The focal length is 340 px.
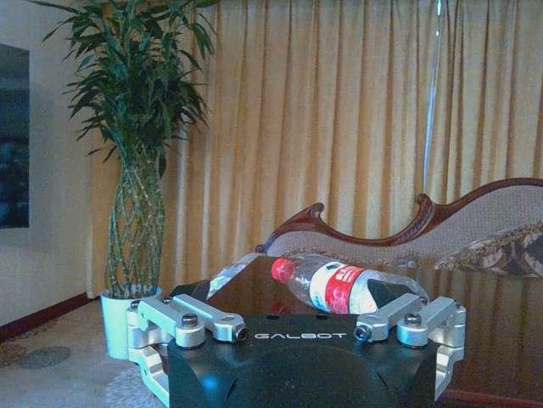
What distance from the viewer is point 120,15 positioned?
5.797 feet

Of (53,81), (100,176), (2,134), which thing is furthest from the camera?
(100,176)

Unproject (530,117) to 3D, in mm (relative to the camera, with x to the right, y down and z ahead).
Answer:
(1698, -598, 2189)

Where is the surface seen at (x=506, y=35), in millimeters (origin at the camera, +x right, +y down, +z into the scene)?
(1540, -1145, 2198)

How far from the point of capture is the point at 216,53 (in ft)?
8.007

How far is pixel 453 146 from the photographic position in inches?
88.40

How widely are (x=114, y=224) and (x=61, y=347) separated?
82.0 centimetres

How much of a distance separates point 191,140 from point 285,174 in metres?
0.753

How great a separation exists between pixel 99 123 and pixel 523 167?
265.4cm

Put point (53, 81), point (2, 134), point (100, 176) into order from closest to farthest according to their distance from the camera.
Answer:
point (2, 134), point (53, 81), point (100, 176)

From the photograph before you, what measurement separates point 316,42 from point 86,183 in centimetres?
201.9

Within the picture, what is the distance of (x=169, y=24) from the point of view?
6.194 feet

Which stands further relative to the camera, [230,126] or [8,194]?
[230,126]

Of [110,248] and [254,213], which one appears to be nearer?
[110,248]

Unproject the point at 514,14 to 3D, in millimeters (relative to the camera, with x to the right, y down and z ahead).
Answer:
(1586, -1272, 2187)

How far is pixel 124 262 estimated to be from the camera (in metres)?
2.004

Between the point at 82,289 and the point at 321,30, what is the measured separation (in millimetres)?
2643

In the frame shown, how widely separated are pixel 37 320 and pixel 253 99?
6.838 feet

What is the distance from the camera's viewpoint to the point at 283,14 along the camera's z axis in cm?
237.4

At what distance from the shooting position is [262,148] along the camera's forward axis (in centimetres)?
243.2

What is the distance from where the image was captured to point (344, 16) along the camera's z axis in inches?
91.13

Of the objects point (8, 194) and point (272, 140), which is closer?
point (8, 194)

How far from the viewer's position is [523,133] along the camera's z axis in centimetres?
219.9
